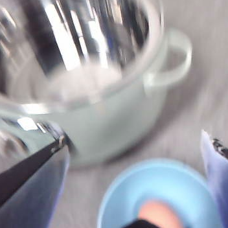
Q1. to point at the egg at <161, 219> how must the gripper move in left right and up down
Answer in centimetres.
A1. right: 2.5 cm, down: 15.8 cm

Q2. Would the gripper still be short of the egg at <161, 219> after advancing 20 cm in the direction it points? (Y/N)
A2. N

